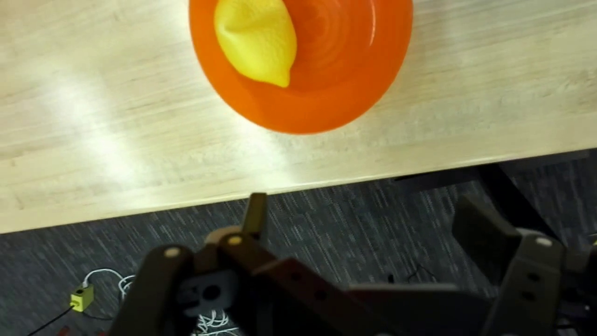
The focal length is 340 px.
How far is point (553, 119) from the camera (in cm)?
21.6
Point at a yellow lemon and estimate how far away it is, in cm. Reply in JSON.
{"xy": [256, 41], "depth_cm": 18.7}
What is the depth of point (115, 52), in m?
0.26
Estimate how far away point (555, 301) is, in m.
0.08
